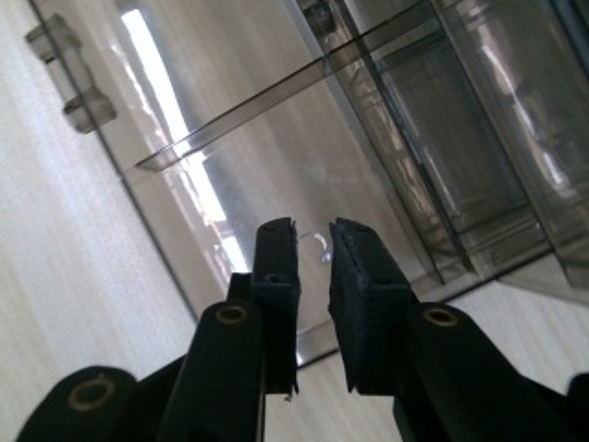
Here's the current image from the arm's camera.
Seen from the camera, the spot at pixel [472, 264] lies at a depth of 17 cm.
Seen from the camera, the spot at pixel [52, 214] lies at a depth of 16 cm.
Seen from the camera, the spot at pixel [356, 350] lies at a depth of 8 cm.
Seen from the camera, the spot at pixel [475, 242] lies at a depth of 17 cm.
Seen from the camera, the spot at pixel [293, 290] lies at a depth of 7 cm.
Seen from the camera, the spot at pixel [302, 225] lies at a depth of 17 cm.
